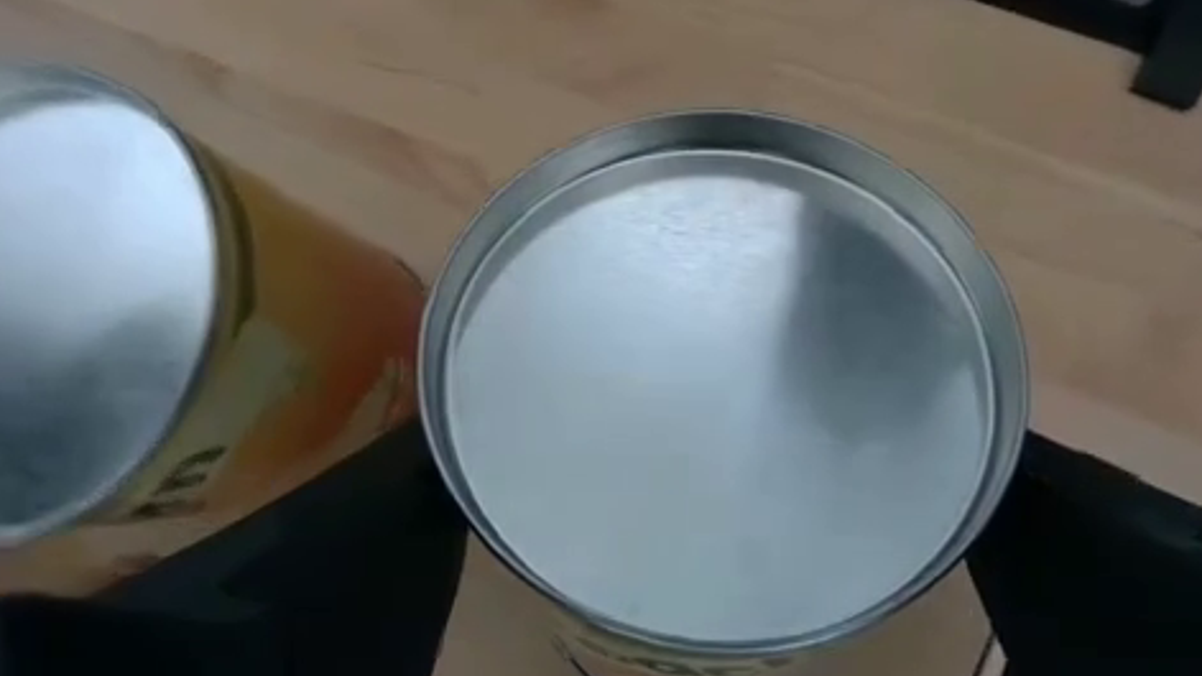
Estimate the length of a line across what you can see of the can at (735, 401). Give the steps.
True size ≈ 6.8 cm
Opposite edges: (551, 155), (892, 610)
Apparent size = sqrt((892 - 551)^2 + (610 - 155)^2) = 569 px
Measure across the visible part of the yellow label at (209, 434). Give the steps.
True size ≈ 3.4 cm
Opposite edges: (146, 517), (285, 337)
Apparent size = sqrt((285 - 146)^2 + (517 - 337)^2) = 227 px
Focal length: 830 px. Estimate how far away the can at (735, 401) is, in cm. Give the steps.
Distance from the camera = focal length * true size / apparent size = 830 * 6.8 / 569 = 9.9 cm
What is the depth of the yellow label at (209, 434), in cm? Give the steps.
Distance from the camera = focal length * true size / apparent size = 830 * 3.4 / 227 = 12.4 cm
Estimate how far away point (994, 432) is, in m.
0.092
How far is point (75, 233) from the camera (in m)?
0.124
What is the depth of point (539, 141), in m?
0.374
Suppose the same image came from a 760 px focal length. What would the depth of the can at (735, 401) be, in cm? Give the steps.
Distance from the camera = focal length * true size / apparent size = 760 * 6.8 / 569 = 9.1 cm
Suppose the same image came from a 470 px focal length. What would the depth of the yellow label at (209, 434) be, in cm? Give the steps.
Distance from the camera = focal length * true size / apparent size = 470 * 3.4 / 227 = 7.0 cm
